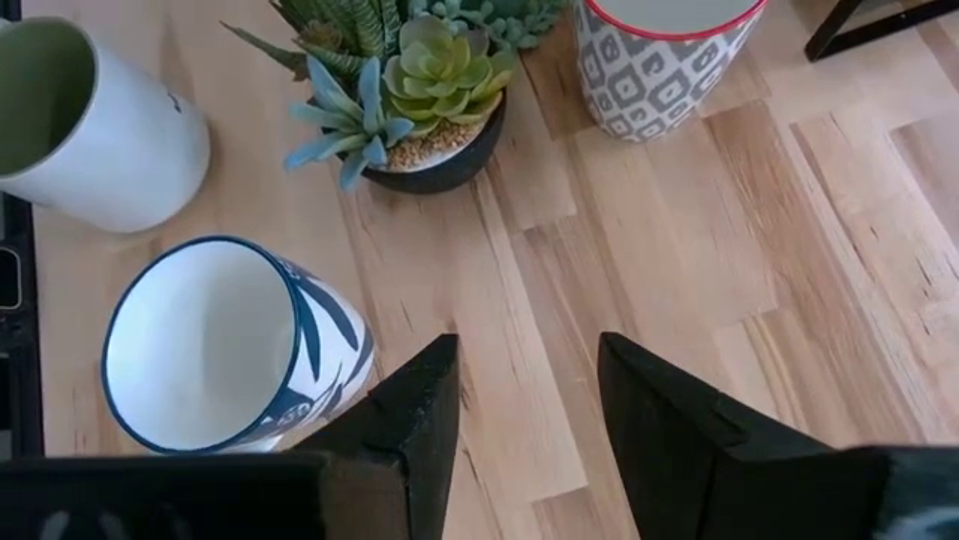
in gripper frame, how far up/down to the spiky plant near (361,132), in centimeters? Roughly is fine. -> Move the gripper 4 cm up.
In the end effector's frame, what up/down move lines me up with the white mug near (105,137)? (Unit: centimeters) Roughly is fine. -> It's 3 cm up.
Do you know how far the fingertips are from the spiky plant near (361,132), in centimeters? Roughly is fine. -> The gap is 16 cm.
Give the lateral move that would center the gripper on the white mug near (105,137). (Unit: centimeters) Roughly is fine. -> My estimate is 21 cm to the left.
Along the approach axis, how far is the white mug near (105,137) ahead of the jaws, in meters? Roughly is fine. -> Still 0.16 m.
